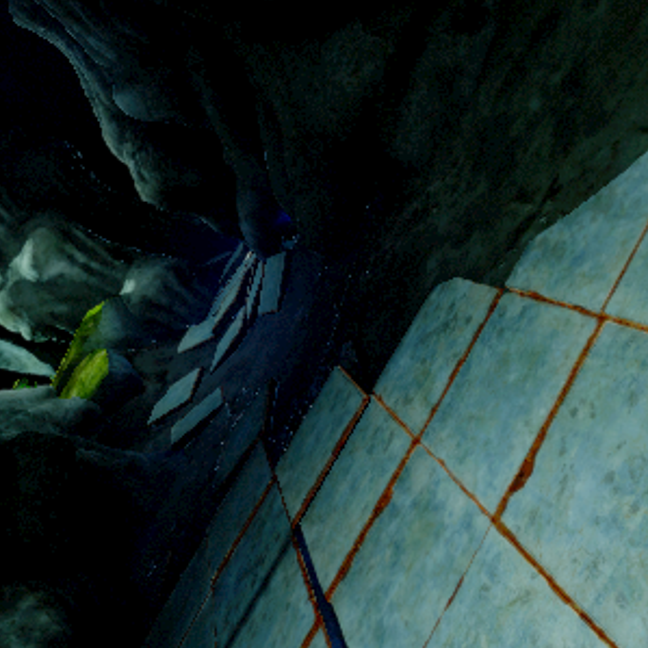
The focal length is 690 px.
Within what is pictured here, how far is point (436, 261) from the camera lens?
3997mm

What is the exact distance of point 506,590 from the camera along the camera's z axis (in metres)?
2.21

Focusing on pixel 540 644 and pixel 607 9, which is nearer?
pixel 540 644

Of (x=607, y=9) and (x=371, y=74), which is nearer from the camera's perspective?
(x=607, y=9)

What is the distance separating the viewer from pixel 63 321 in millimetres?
13214

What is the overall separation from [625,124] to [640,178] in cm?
39

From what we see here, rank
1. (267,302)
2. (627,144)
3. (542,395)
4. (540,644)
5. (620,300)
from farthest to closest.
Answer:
(267,302) → (627,144) → (542,395) → (620,300) → (540,644)

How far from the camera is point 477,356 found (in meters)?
3.09

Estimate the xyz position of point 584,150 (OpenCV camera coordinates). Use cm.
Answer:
(120, -80, 300)

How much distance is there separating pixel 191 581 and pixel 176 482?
107 inches

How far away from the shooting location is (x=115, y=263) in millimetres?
13347

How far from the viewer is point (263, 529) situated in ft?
14.8

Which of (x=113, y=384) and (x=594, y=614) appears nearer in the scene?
(x=594, y=614)

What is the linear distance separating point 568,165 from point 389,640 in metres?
2.11

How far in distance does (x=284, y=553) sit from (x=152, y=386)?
7393mm

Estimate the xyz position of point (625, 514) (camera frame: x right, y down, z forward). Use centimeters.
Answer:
(84, 52, 193)

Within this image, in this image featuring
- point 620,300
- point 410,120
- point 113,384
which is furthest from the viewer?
point 113,384

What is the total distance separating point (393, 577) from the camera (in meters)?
2.88

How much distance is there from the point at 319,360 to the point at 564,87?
280 centimetres

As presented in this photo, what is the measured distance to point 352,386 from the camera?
4156mm

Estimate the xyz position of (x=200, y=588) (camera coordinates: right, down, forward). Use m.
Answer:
(-0.79, 1.73, 5.05)

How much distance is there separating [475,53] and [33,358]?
38.3ft

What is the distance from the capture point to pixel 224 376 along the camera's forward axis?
9.80 metres
